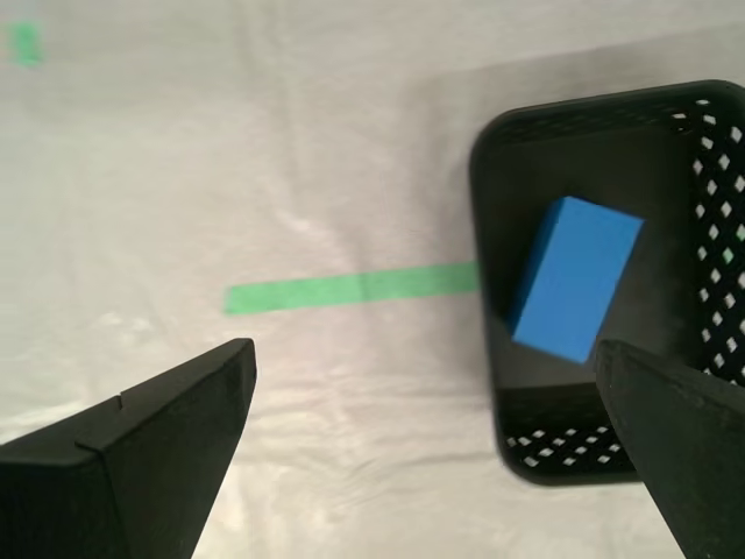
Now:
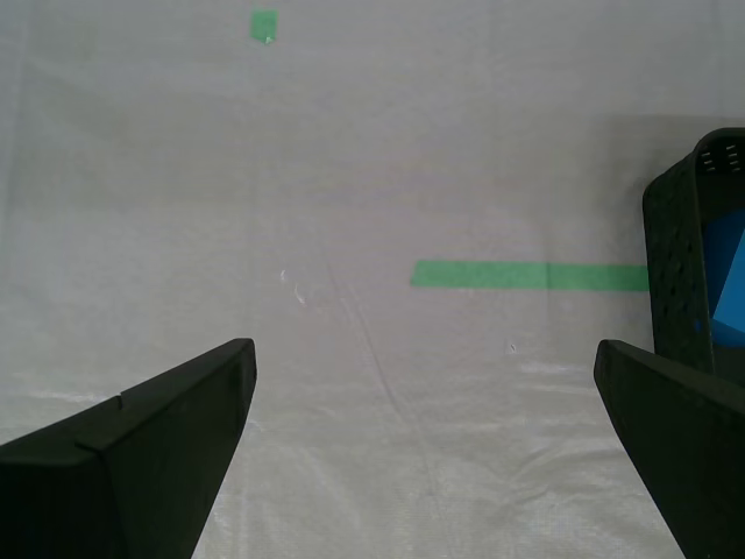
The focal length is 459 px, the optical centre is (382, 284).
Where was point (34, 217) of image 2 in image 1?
out of view
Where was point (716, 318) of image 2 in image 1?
[517, 339]
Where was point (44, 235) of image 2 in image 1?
out of view
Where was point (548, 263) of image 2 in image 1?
[364, 274]
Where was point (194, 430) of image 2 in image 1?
on the gripper
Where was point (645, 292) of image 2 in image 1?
[475, 292]
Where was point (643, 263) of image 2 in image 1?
[471, 259]
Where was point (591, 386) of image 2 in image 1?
[419, 396]
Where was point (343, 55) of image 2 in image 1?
[115, 59]
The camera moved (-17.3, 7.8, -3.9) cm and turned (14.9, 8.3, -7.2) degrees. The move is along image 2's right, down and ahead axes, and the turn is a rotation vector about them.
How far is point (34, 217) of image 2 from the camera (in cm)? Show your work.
Same point in image 1: out of view, so can't triangulate
Depth by eye ~ 31.2 cm
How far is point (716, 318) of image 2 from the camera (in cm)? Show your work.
Same point in image 1: (517, 339)
Lens distortion: small
Without the rotation = (517, 339) rotated by (-14.9, -8.3, 7.2) degrees = (438, 476)
Parallax in x = 438 - 716 = -278 px
Pixels from centre = 438 - 382 = 56 px
Depth = (focal length * move right - pixels from centre * move ahead) / parallax = (459 * (-17.3) - 56 * (-3.9)) / (-278) = (-7940.7 - (-218.4)) / (-278) = -7722.3 / (-278) = 27.8 cm
